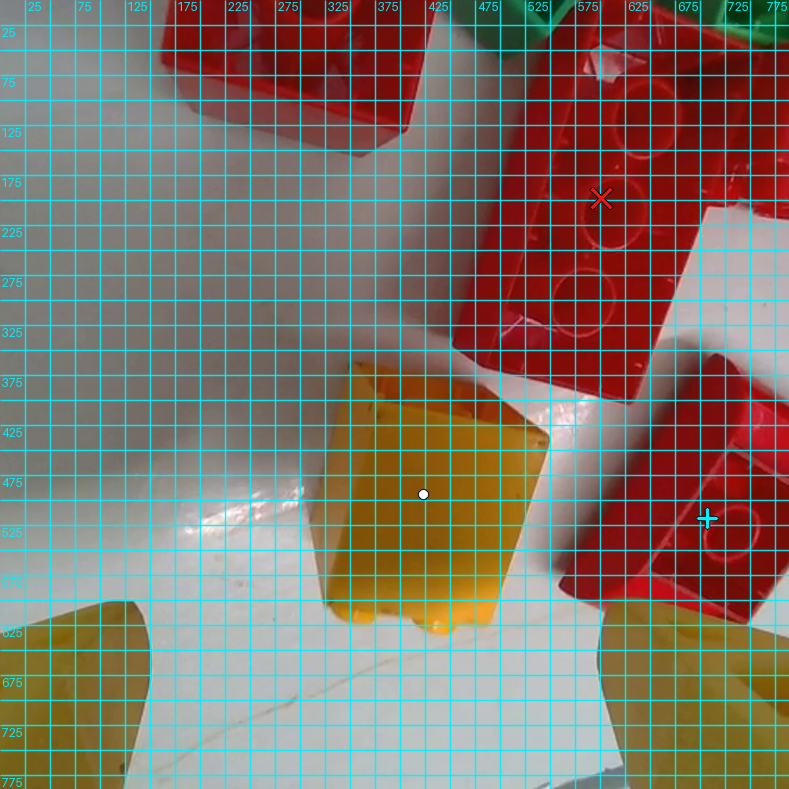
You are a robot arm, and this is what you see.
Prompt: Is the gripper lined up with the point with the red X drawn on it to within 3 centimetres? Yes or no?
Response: no

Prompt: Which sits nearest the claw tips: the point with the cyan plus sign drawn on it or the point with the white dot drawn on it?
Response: point with the white dot drawn on it

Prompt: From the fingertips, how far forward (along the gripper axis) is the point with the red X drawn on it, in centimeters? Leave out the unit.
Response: 4.7

